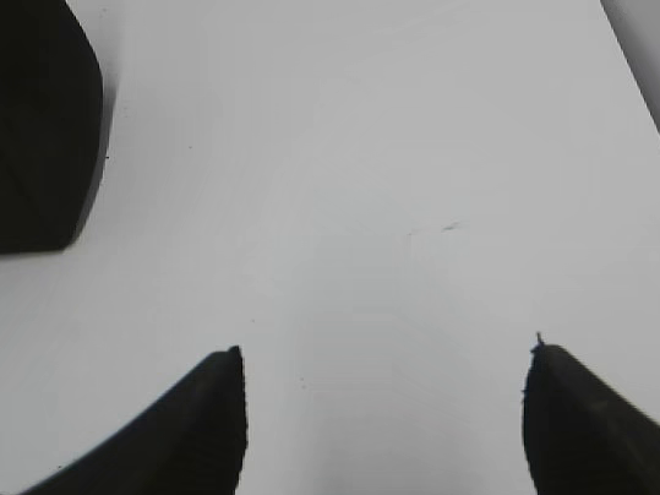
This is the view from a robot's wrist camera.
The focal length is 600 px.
> To line the hand up with the bag at (43, 123), how far left or right, and how far up or down? Answer in cm. Answer in JSON. Use signs: + is right and up.
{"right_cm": -18.9, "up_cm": 0.9}
> Tell me how much farther the gripper must advance to line up with the bag at (43, 123). Answer in cm. Answer in JSON.
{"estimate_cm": 24.9}
